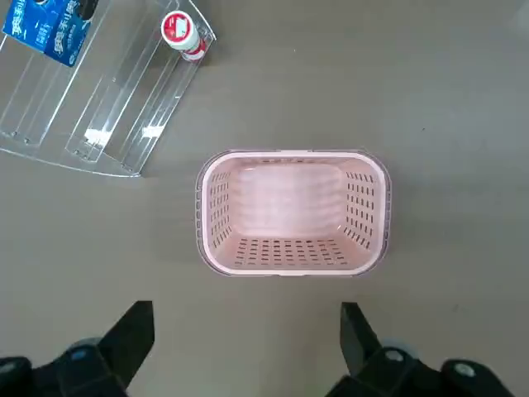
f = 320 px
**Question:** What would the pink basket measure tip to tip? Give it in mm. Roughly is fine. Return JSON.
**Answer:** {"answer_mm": 297}

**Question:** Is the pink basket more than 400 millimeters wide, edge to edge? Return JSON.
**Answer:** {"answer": false}

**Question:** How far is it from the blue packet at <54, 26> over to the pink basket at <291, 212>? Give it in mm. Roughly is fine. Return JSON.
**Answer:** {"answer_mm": 479}

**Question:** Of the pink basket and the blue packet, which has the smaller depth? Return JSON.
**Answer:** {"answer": "blue packet"}

